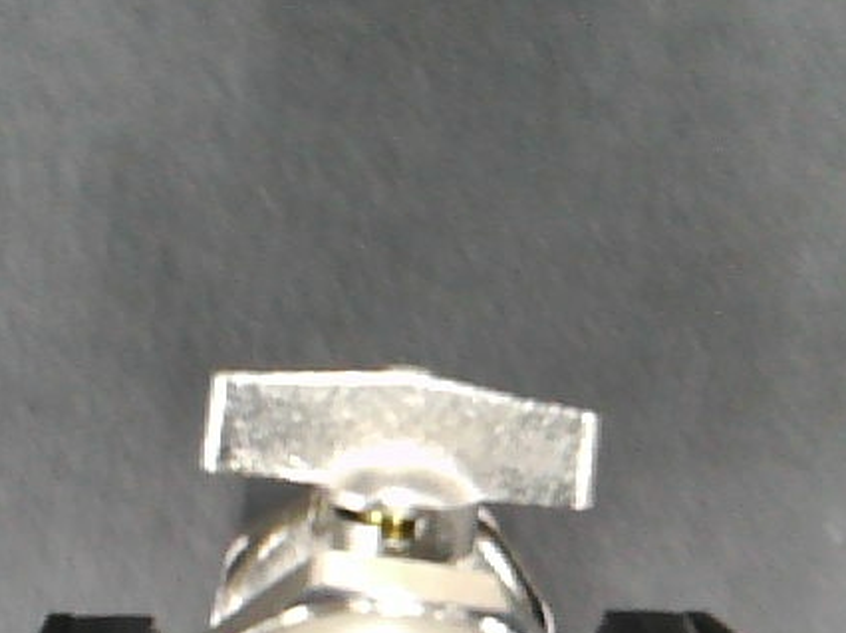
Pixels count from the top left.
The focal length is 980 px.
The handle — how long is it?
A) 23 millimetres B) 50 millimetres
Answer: B
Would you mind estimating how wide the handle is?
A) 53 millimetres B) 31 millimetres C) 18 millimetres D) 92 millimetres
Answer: C
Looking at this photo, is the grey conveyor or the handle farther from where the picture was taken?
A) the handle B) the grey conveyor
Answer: B
